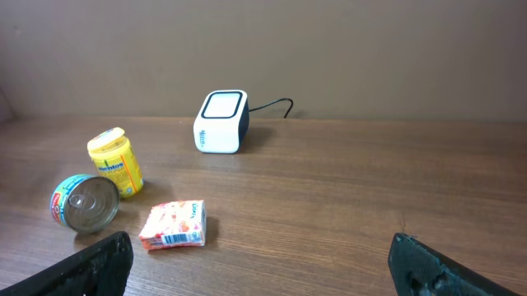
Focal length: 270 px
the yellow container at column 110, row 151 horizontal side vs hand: Left
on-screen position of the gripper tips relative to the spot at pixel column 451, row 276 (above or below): Above
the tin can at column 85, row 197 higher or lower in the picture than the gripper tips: Higher
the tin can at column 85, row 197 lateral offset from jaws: 22.5 cm left
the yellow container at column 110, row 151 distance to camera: 38.1 cm
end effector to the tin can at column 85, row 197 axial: 20.6 cm
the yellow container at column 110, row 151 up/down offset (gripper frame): 9.3 cm down
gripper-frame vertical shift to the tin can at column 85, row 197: 12.7 cm down
